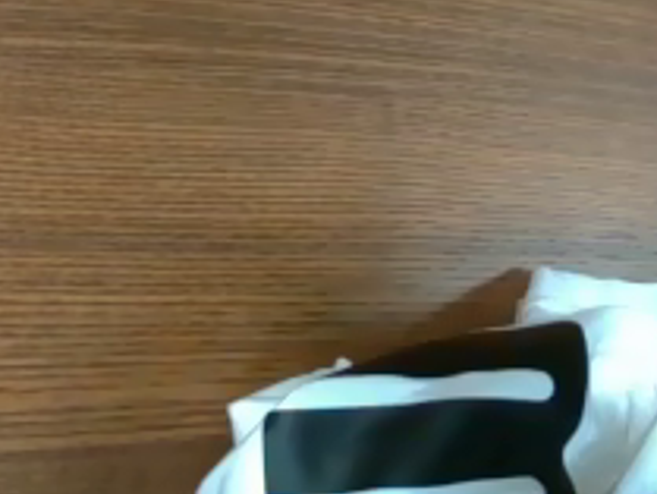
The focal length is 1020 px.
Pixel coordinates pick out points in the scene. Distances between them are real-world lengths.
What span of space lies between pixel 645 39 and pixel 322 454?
199mm

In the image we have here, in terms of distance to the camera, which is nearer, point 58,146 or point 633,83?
point 58,146

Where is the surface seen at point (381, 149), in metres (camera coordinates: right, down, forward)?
(0.016, -0.029, 0.313)

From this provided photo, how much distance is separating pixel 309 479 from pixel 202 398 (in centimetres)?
5.1

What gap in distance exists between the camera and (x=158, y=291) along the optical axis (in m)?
0.281

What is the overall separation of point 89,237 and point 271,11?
86mm

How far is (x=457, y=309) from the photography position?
0.318 meters

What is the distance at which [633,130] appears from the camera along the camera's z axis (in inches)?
13.87

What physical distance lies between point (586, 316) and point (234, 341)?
97 millimetres

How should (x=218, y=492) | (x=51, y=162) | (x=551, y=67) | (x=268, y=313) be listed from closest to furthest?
1. (x=218, y=492)
2. (x=51, y=162)
3. (x=268, y=313)
4. (x=551, y=67)

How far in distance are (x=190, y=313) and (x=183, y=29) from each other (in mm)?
79

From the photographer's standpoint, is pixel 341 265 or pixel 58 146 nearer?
pixel 58 146

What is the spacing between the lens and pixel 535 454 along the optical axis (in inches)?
9.95

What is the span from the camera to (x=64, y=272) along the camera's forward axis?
272 millimetres

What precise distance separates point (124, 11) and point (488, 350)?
135mm

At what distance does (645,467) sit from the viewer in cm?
25.2

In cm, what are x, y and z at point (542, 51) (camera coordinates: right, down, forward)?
(7.0, -6.4, 34.0)

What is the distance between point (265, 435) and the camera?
247 millimetres

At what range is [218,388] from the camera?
11.24 inches

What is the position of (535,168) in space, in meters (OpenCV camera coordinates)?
(0.068, -0.025, 0.335)

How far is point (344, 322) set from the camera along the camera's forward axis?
303 mm

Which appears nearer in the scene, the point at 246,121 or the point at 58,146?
the point at 58,146

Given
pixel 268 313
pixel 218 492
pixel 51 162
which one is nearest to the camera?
pixel 218 492
